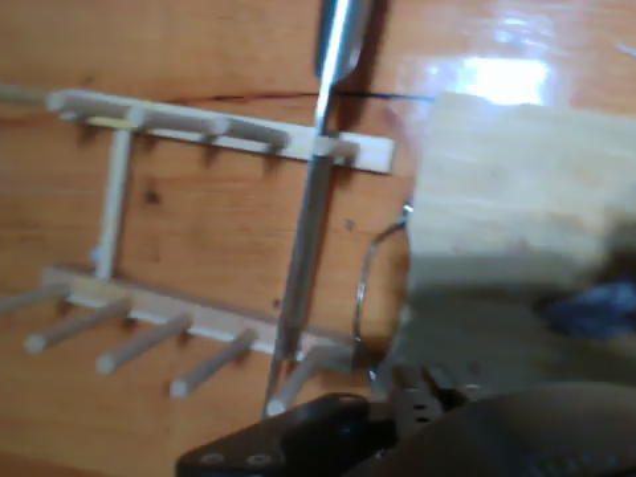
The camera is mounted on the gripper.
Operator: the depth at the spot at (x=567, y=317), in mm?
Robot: About 318 millimeters.
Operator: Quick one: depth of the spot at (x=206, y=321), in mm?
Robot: Approximately 354 millimeters.
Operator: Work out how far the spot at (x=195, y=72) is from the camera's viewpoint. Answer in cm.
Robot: Its depth is about 34.5 centimeters.
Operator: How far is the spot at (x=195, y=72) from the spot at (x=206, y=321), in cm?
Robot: I'd say 14.5 centimeters.
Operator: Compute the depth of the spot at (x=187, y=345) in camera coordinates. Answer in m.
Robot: Its depth is about 0.360 meters.
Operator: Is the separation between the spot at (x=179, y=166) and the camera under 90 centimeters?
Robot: yes
